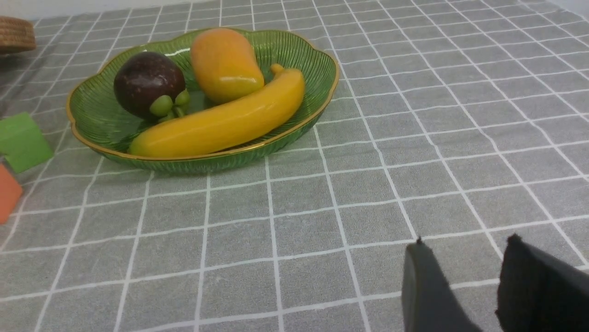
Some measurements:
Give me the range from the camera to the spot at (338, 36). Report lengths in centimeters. The depth is 55.0 centimeters.
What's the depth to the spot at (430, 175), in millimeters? Approximately 332 millimeters.
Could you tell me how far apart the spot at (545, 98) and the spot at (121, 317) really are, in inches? Around 16.1 inches, point to point.
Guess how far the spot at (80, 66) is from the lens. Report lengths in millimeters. 526 millimeters, roughly.
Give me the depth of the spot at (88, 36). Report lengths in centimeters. I'd estimate 60.1 centimeters.
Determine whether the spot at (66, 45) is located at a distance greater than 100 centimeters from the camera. no
